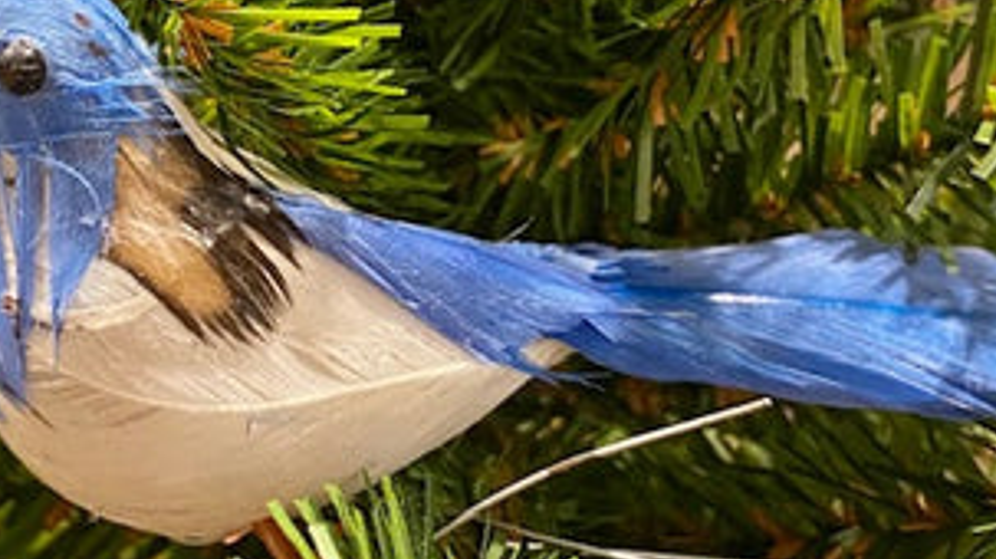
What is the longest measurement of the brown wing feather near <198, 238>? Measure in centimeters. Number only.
2.7
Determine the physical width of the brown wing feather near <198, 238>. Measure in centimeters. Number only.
1.8
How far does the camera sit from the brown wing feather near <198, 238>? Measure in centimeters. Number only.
29.1
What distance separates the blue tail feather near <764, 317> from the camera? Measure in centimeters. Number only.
30.4
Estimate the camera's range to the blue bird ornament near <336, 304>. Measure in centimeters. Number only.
29.9
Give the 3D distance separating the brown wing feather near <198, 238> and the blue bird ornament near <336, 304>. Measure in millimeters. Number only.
19
